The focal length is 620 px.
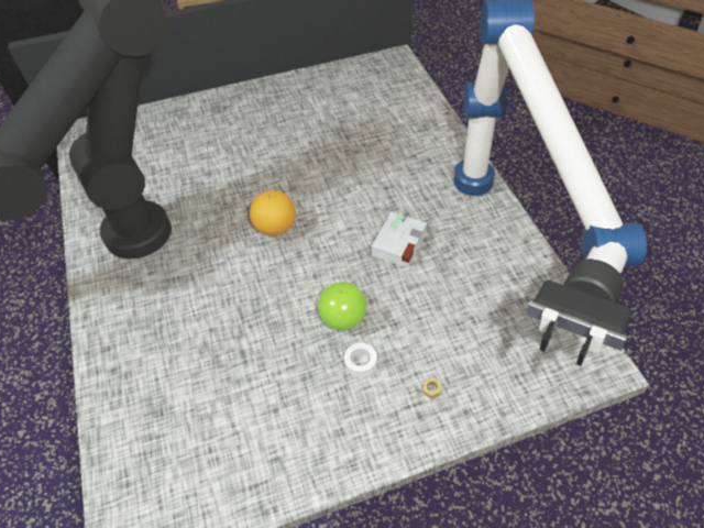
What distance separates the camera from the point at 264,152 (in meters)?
1.277

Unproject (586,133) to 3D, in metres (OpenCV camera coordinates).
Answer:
(0.945, -0.525, 2.468)

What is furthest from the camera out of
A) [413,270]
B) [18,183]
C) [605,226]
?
[413,270]

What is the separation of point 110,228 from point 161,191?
139 millimetres

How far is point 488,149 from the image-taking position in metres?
1.105

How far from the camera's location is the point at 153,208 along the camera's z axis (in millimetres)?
1144

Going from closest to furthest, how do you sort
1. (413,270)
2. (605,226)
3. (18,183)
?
(605,226) → (18,183) → (413,270)

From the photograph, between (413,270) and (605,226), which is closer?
(605,226)

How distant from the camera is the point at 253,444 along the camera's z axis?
2.925 feet

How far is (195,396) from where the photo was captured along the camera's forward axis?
3.097 ft

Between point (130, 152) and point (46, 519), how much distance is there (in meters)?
1.143

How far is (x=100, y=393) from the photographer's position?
957 millimetres

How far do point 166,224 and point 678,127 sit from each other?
2.116 metres

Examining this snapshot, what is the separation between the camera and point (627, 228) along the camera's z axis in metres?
0.785

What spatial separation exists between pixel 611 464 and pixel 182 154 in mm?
1337

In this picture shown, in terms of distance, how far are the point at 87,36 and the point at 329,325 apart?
0.519m

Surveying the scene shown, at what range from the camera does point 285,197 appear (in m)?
1.100

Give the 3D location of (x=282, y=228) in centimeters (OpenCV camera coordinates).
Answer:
(-12.1, -6.2, 109.6)

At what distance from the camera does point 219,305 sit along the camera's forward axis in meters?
1.046

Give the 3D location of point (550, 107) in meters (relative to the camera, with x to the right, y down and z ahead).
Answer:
(0.264, -0.208, 0.817)

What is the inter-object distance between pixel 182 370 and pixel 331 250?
0.322m

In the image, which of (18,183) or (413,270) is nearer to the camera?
(18,183)

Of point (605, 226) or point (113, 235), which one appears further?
point (113, 235)
